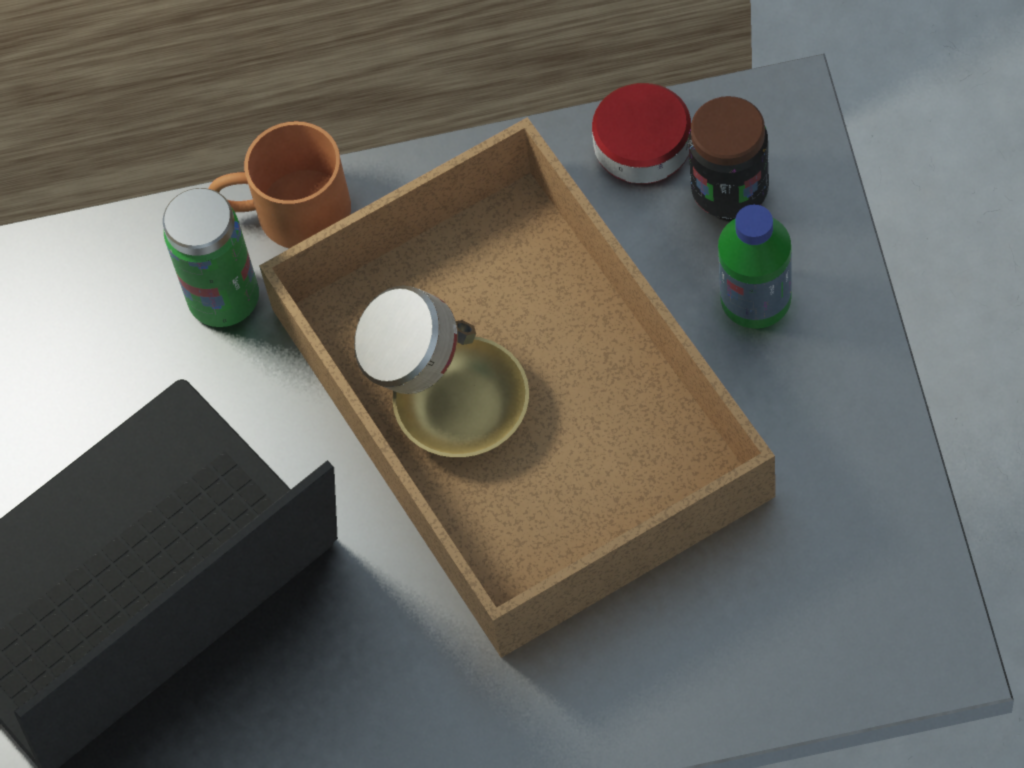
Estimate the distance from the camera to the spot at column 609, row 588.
around 251 cm
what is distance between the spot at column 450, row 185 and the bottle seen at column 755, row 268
around 28 cm
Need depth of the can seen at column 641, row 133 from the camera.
around 267 cm
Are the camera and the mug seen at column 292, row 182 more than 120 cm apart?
yes
